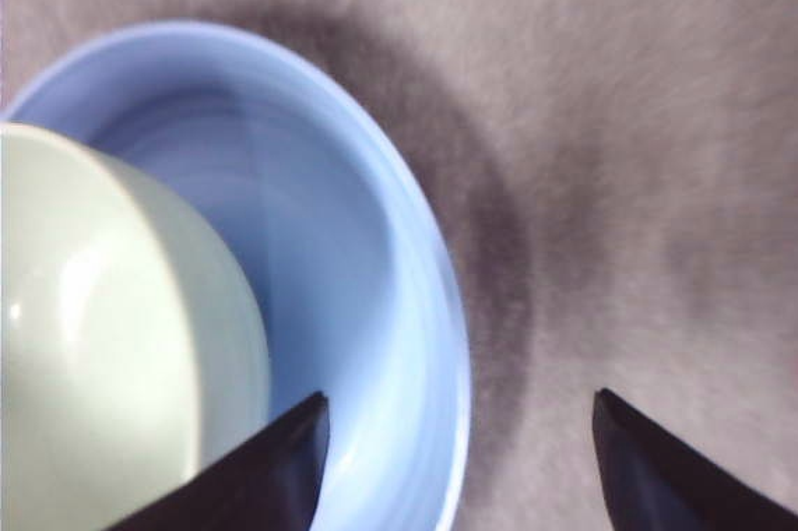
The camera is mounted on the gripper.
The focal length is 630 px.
**Which vertical edge of the picture, left or right, is furthest from the green bowl seen at <99, 345>?**
Right.

**Viewed in portrait after an anticlockwise quarter-turn, does the green bowl seen at <99, 345> lie toward the top or bottom?**
Bottom.

